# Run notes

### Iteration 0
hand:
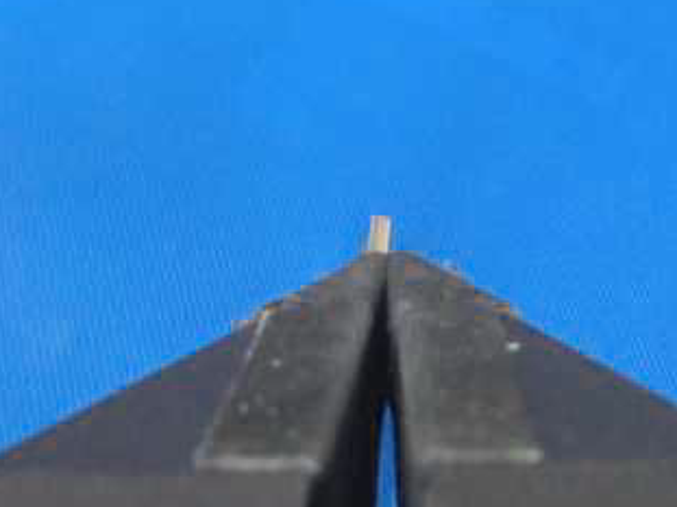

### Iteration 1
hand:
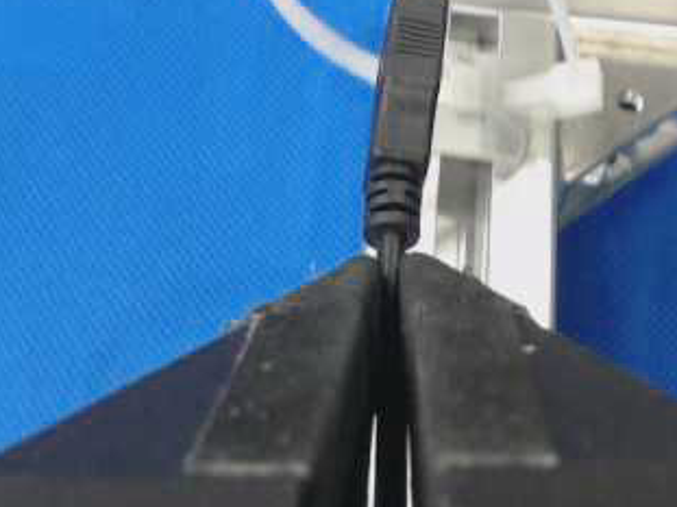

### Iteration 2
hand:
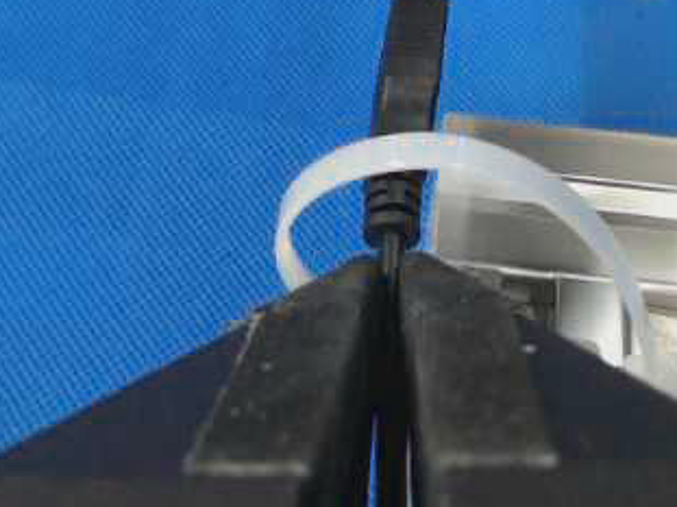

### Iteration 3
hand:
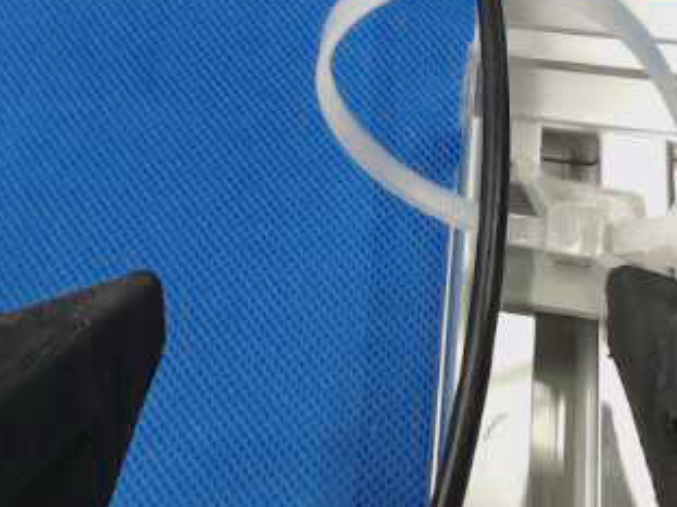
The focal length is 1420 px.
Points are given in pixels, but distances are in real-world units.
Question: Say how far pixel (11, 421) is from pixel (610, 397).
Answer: Roughly 8.7cm in a straight line.

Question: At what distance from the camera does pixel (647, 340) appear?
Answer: Roughly 14.0cm from the viewpoint.

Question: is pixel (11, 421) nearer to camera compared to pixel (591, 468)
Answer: yes

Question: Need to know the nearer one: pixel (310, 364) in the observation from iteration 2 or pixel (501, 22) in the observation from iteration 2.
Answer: I'd say pixel (310, 364) in the observation from iteration 2.

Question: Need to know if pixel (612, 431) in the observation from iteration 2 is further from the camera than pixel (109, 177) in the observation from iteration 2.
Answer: no

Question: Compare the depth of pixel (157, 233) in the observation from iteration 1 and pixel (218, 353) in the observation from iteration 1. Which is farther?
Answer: I think pixel (157, 233) in the observation from iteration 1.

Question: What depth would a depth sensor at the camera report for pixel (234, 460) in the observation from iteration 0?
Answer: Depth: 9.7cm.

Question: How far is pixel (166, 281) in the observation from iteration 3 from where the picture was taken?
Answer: 21.6cm, roughly.

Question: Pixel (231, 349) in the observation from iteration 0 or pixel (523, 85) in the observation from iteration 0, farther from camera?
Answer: Pixel (523, 85) in the observation from iteration 0 is farther.

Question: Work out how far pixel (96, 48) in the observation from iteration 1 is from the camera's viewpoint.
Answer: 26.4cm, roughly.

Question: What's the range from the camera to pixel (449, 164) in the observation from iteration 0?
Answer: I'd estimate 30.2cm.

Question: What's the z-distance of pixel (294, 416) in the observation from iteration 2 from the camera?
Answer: It's about 10.5cm away.

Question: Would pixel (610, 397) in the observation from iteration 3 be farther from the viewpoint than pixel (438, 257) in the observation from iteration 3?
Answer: no

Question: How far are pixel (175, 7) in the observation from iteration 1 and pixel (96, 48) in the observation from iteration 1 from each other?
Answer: I'd say 1.7cm.

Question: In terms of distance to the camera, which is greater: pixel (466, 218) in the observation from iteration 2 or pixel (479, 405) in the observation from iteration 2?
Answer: It would be pixel (466, 218) in the observation from iteration 2.

